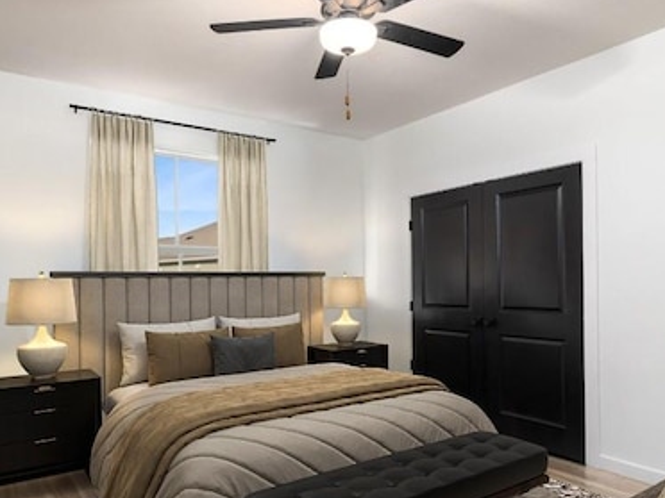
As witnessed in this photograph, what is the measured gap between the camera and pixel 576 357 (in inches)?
147

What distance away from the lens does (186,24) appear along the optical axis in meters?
3.13

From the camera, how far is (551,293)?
12.8ft

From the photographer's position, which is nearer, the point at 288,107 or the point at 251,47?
the point at 251,47

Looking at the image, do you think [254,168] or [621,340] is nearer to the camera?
[621,340]

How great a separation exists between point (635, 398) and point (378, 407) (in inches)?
74.8

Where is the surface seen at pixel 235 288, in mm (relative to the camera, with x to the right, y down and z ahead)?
(-850, 348, 4393)

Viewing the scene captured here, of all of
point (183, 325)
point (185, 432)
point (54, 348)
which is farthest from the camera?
point (183, 325)

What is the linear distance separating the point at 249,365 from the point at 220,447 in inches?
59.6

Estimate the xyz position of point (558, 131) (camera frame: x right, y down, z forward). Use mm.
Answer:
(1671, -864, 3951)

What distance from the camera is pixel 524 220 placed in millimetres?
4125

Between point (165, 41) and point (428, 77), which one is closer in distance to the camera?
point (165, 41)

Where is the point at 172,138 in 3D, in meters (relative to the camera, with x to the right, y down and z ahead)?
(-1.38, -0.94, 4.43)

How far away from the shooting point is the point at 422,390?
10.3 feet

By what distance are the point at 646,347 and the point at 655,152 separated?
1256 millimetres

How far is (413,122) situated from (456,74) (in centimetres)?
114

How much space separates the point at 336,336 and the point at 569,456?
6.99 ft

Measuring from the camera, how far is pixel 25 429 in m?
2.97

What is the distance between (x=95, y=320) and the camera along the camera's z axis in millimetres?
3680

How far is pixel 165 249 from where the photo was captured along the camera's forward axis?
4.37m

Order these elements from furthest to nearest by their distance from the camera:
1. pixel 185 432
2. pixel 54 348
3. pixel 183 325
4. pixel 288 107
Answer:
pixel 288 107 > pixel 183 325 > pixel 54 348 > pixel 185 432

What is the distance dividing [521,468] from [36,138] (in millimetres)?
3886

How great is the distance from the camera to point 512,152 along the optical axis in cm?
425
